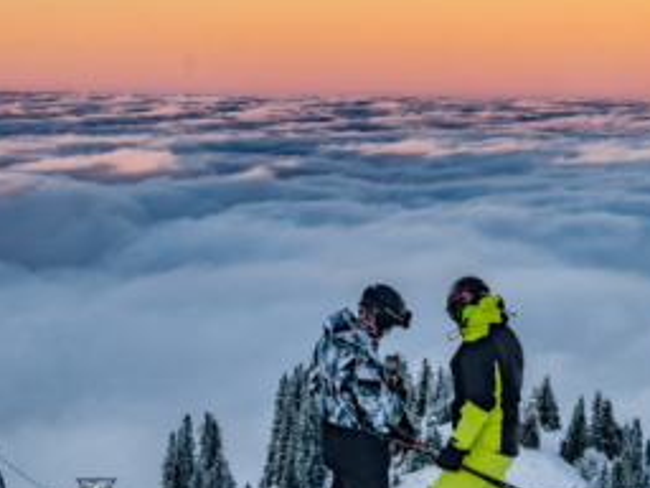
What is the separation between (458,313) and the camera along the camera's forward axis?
10.2 metres

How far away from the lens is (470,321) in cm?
1007

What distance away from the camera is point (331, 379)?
1026cm

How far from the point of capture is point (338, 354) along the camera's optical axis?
1030 centimetres

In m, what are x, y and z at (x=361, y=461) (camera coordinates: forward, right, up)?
(10.33, 0.32, -1.86)

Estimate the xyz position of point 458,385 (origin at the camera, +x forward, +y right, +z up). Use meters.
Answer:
(9.92, 1.10, -1.17)

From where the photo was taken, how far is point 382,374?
10.3 m

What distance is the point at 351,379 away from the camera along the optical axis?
33.5 feet

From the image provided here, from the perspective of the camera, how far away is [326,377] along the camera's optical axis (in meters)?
10.3

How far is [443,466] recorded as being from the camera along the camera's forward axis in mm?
9801

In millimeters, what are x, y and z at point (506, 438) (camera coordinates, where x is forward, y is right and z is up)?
(10031, 1519, -1624)

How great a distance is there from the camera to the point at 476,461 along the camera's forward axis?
10025 mm
